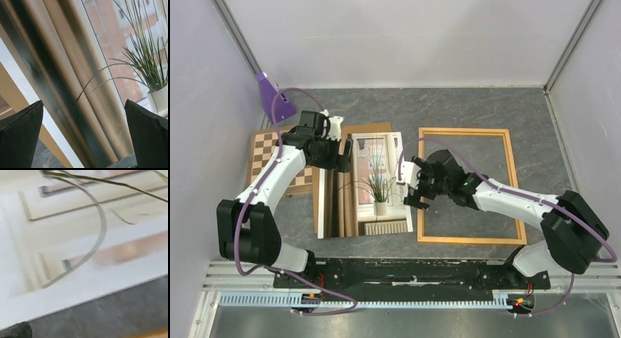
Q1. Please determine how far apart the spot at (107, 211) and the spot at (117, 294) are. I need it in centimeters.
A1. 5 cm

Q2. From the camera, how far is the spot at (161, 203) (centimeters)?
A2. 23 cm

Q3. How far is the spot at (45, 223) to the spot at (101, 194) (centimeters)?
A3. 4 cm

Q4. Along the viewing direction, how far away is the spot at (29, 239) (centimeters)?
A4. 22 cm

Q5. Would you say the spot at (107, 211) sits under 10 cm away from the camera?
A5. No

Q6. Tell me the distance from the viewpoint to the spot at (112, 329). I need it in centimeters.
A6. 23 cm

